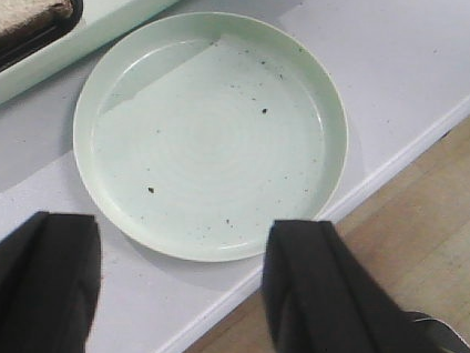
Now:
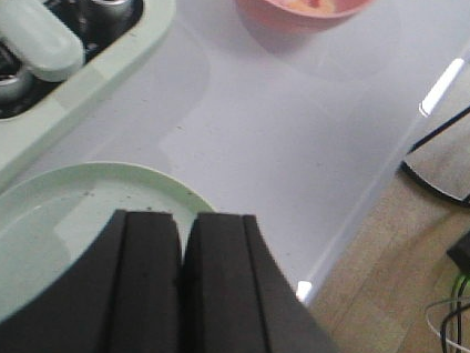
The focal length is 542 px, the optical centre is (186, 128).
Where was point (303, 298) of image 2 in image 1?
[396, 157]
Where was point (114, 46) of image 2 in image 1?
out of view
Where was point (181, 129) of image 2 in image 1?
[303, 6]
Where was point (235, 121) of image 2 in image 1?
[356, 5]
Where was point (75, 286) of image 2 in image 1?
on the gripper
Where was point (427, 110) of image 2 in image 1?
out of view
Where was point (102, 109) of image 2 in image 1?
out of view
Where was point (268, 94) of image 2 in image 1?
out of view
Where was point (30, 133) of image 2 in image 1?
out of view
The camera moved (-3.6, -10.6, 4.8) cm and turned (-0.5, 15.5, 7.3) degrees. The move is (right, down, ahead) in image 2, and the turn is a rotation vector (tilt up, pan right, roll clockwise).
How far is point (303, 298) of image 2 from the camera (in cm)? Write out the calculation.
Match in image 1: (396, 157)
Lens distortion: small
Without the rotation = (396, 157) rotated by (0.5, -15.5, -7.3) degrees = (242, 134)
Parallax in y = 134 - 298 = -164 px
Pixels from centre = 134 - 128 = 6 px
Depth = (focal length * move down - pixels from centre * move ahead) / parallax = (542 * (-10.6) - 6 * 4.8) / (-164) = (-5745.2 - 28.8) / (-164) = -5774 / (-164) = 35.2 cm
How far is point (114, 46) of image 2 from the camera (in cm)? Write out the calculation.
Match in image 1: out of view, so can't triangulate
Estimated depth: about 34.7 cm
